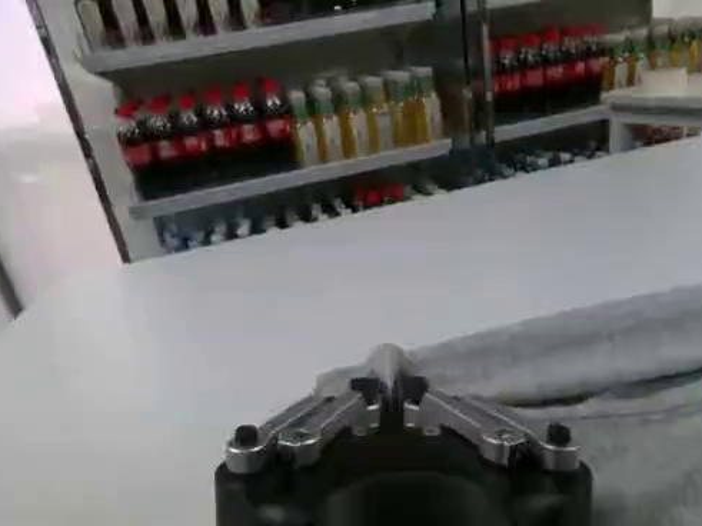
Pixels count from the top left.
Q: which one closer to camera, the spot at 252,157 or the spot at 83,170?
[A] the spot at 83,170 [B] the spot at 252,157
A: B
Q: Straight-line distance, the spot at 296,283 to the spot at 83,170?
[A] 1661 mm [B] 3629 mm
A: A
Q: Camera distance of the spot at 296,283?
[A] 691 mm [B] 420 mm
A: B
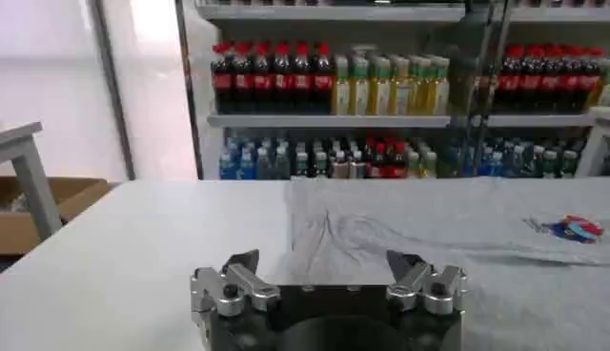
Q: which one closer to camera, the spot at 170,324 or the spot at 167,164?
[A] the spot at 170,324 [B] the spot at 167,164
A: A
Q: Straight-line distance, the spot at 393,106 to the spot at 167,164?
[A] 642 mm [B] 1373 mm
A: B
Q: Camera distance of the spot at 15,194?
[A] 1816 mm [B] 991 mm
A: A
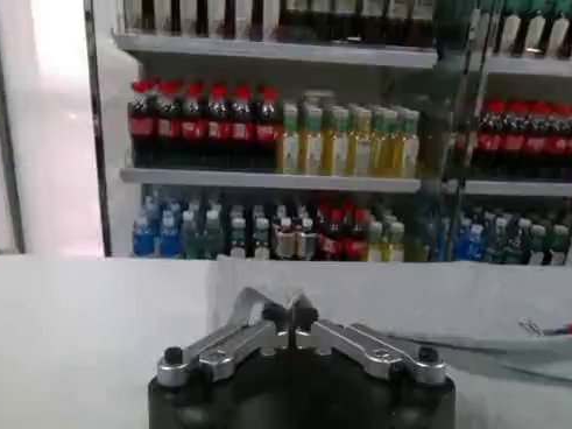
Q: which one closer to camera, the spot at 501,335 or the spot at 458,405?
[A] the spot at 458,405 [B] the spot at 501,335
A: A
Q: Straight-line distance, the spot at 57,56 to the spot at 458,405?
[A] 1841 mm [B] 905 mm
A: A
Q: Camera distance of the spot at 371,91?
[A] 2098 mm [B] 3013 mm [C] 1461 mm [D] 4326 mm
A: C
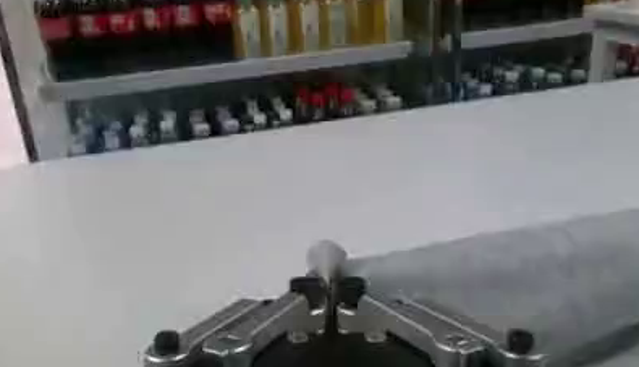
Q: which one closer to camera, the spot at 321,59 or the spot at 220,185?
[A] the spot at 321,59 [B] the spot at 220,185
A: B
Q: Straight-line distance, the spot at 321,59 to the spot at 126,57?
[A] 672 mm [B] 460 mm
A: B
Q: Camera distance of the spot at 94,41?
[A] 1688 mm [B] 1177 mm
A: B
